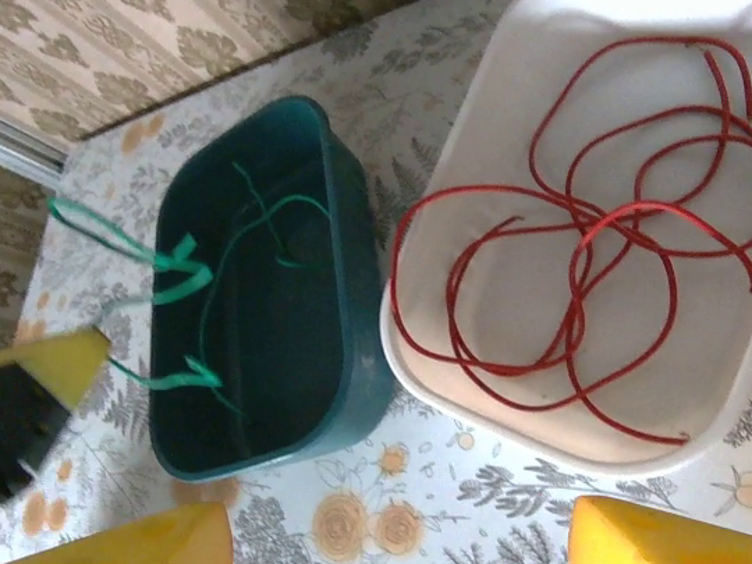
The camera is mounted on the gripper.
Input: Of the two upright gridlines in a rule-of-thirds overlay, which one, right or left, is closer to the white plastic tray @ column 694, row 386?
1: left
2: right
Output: 2: right
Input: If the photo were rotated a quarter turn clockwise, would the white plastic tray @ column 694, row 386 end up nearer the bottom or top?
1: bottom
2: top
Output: 1: bottom
